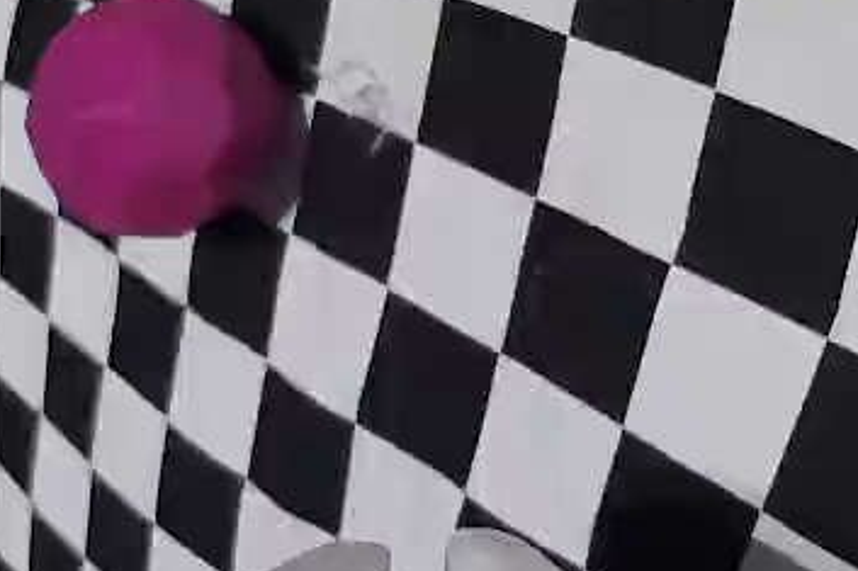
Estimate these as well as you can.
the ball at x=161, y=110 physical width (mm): 33
